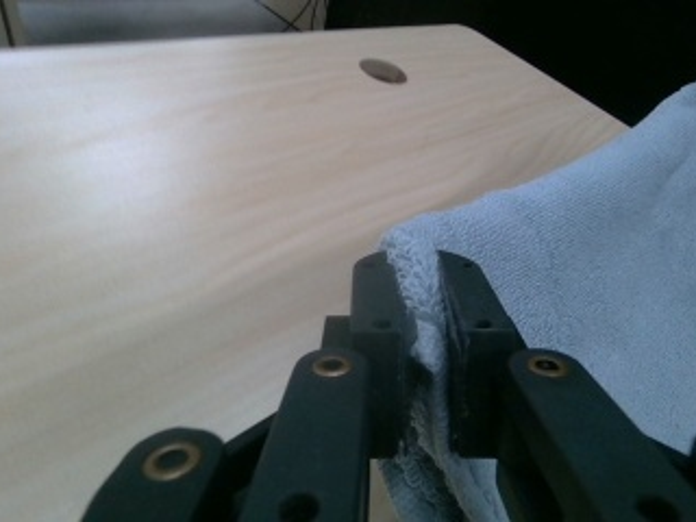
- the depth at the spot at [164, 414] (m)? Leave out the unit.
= 0.19
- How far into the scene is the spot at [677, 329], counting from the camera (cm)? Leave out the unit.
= 25
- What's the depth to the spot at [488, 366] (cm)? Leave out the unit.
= 8
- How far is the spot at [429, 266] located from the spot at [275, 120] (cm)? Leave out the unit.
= 27
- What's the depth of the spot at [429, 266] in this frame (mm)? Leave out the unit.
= 120
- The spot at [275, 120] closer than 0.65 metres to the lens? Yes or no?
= Yes
